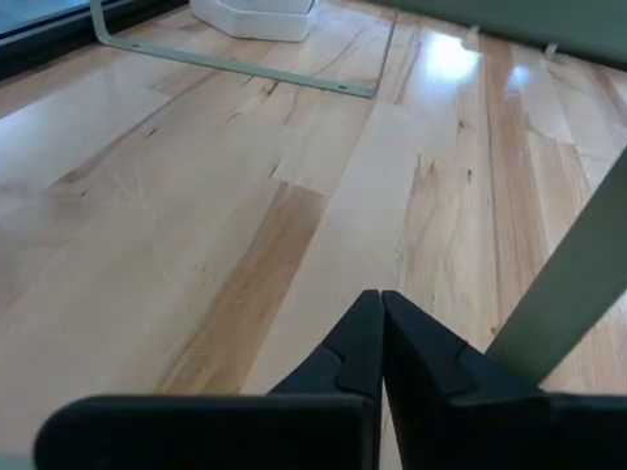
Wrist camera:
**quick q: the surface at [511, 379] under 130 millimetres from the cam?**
Yes

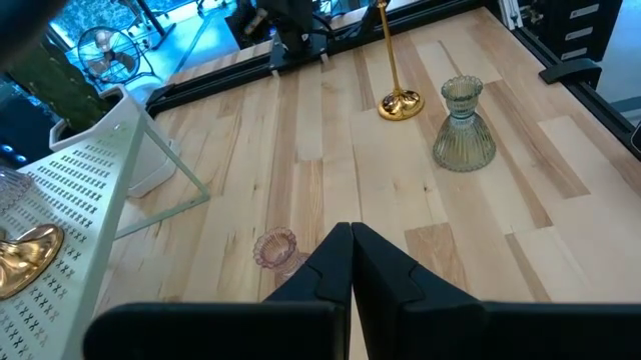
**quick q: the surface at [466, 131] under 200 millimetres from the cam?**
No

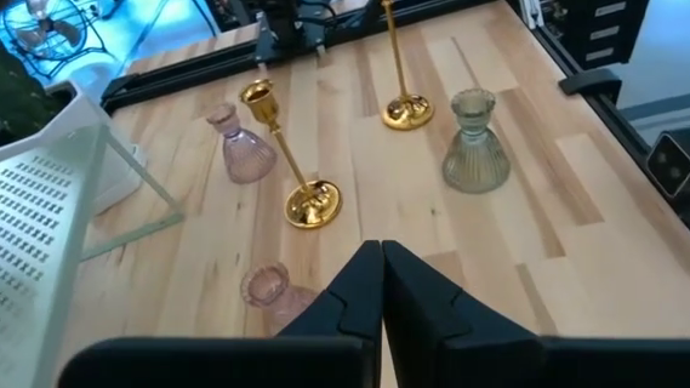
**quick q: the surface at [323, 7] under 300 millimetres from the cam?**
No

